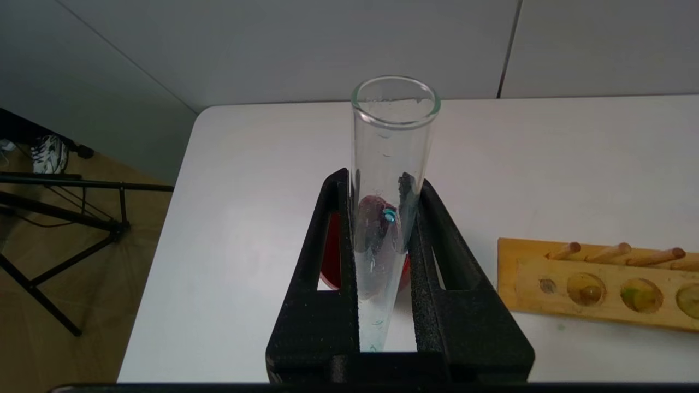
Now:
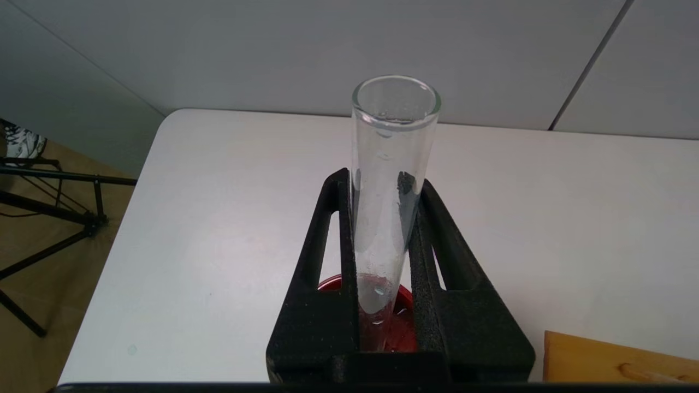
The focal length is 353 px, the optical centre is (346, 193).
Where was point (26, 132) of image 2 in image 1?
[50, 150]
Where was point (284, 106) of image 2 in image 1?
[295, 95]
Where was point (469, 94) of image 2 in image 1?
[433, 72]
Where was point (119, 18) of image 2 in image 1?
[173, 35]
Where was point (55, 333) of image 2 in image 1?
[90, 332]
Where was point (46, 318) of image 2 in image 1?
[81, 319]
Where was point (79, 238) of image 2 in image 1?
[105, 244]
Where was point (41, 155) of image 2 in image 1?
[64, 171]
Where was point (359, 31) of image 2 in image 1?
[348, 32]
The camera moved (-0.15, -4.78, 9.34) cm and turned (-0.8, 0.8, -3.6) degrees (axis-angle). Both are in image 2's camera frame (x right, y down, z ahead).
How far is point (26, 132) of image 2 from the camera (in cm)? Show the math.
Same point in image 1: (50, 150)
Lens distortion: small
Corrected for the turn = (50, 150) rotated by (0.8, -0.8, 3.6) degrees = (44, 126)
Disparity in x = 44 − 26 = 18 px
Pixels from centre = 44 − 346 = -302 px
Depth = (focal length × move right − pixels from centre × move ahead) ÷ disparity = (353 × (-0.15) − (-302) × 9.34) ÷ 18 = (-52.95 − (-2820.68)) ÷ 18 = 2767.73 ÷ 18 = 153.8 cm
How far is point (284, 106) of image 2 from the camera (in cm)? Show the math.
Same point in image 1: (295, 95)
Lens distortion: small
Corrected for the turn = (295, 95) rotated by (0.8, -0.8, 3.6) degrees = (296, 86)
Disparity in y = 86 − 106 = -20 px
Pixels from centre = 86 − 193 = -107 px
Depth = (focal length × move down − pixels from centre × move ahead) ÷ disparity = (353 × (-4.78) − (-107) × 9.34) ÷ (-20) = (-1687.34 − (-999.38)) ÷ (-20) = -687.96 ÷ (-20) = 34.4 cm
